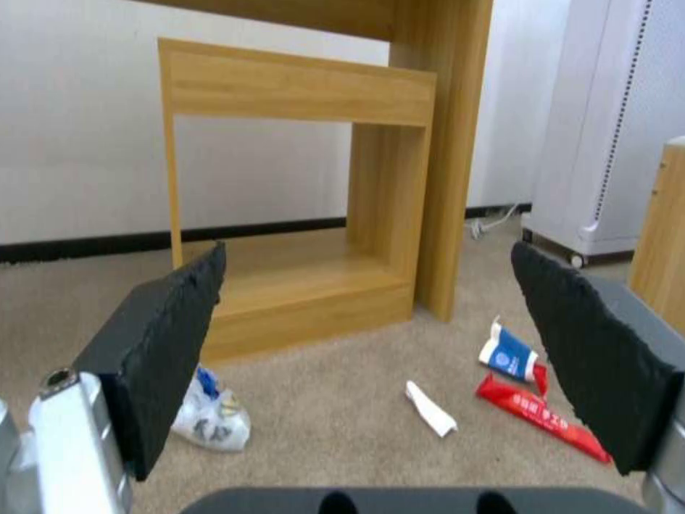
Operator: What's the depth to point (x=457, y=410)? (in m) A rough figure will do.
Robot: 0.71
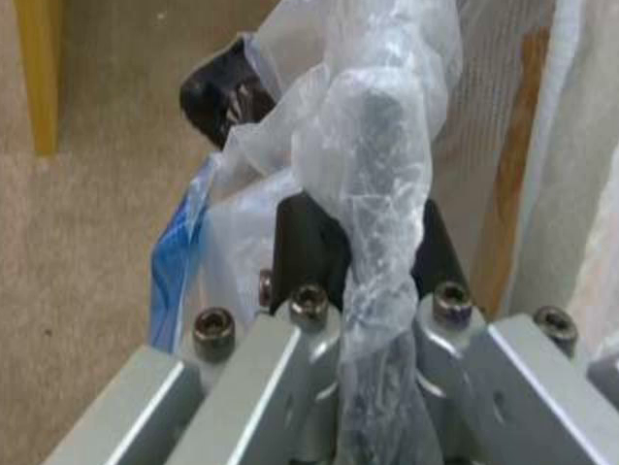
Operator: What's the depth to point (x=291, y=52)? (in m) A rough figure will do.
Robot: 0.18
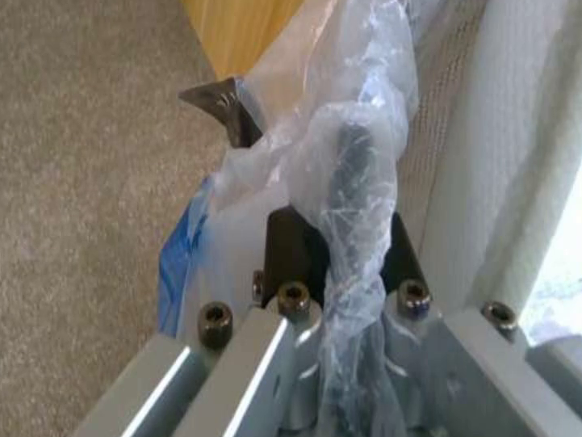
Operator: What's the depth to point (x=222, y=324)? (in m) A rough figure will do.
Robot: 0.09
